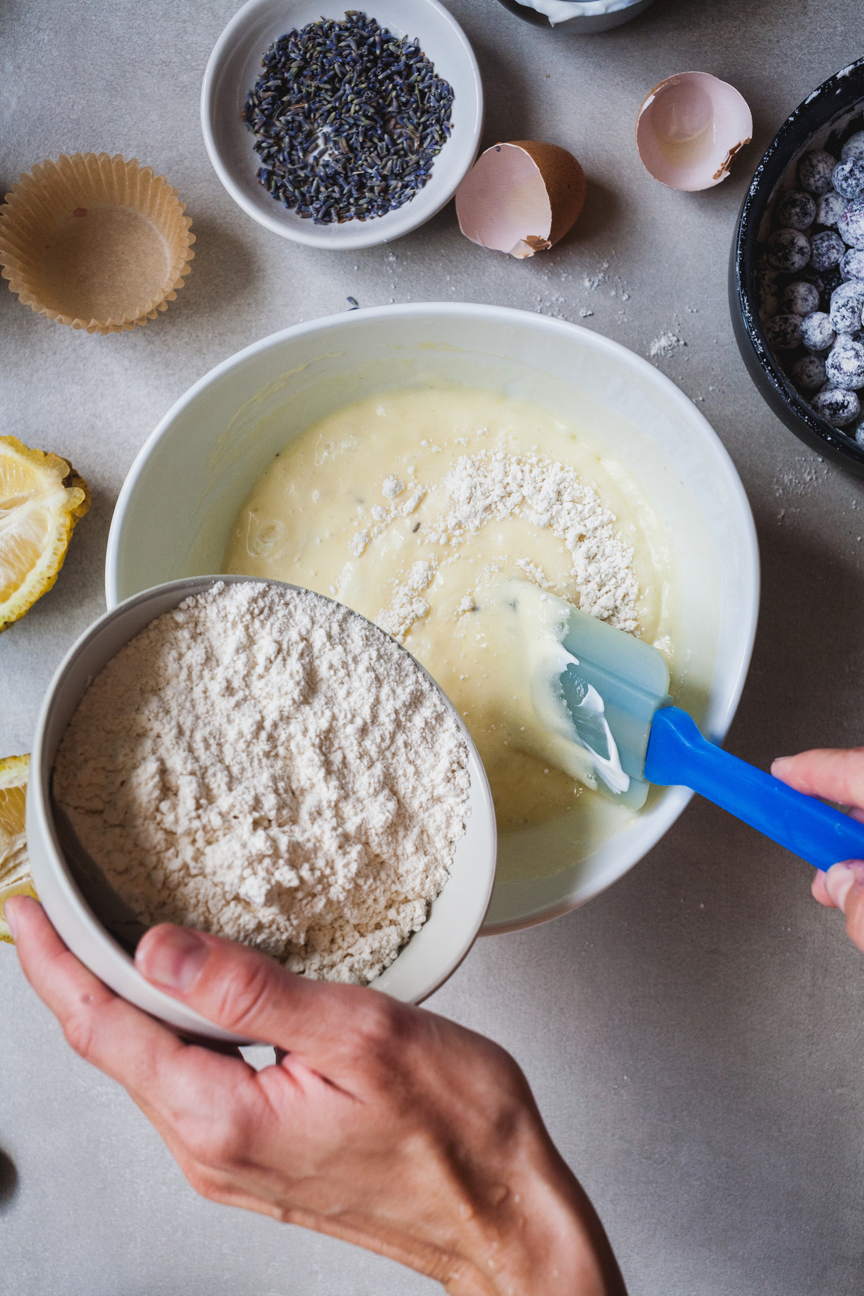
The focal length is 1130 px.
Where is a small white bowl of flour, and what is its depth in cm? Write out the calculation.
Location: (257, 791)
Edges: (39, 721), (494, 872)
Size in the image = sqrt((494 - 39)**2 + (872 - 721)**2) = 479 px
Physical size ~ 13.0 cm
Distance from the camera = focal length * physical size / size in the image = 1130 * 13.0 / 479 = 30.7 cm
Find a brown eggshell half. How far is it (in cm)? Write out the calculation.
Location: (521, 197)
Edges: (459, 224), (582, 170)
Size in the image = sqrt((582 - 459)**2 + (224 - 170)**2) = 134 px
Physical size ~ 5.1 cm
Distance from the camera = focal length * physical size / size in the image = 1130 * 5.1 / 134 = 43.0 cm
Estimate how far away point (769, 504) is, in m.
0.434
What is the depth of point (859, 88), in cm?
40.2
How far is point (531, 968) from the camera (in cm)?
44.0
